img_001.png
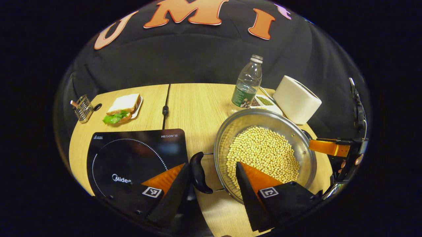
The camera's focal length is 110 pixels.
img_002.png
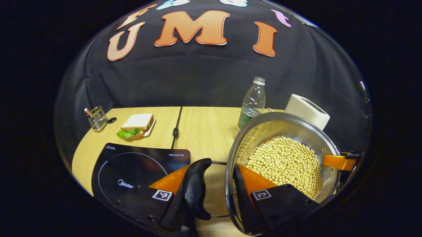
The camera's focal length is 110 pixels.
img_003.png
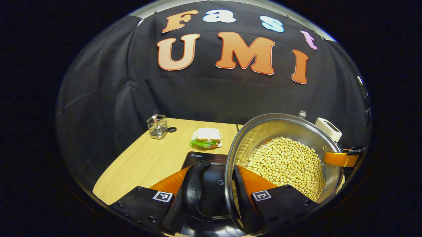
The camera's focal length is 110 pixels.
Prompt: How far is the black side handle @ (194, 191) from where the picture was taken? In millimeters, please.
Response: 80

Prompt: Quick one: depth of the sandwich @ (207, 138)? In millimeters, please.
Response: 459

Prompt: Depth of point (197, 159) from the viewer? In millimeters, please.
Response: 358

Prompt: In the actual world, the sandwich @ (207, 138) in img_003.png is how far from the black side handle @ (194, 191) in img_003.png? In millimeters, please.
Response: 379

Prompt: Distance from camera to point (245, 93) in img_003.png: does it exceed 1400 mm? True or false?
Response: False.

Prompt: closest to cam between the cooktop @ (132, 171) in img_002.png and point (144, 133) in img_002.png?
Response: cooktop @ (132, 171) in img_002.png

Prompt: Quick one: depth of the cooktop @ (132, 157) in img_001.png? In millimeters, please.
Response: 153

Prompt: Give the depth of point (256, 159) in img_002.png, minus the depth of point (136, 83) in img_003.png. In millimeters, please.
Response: -414

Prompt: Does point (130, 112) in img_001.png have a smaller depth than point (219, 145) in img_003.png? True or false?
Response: True.

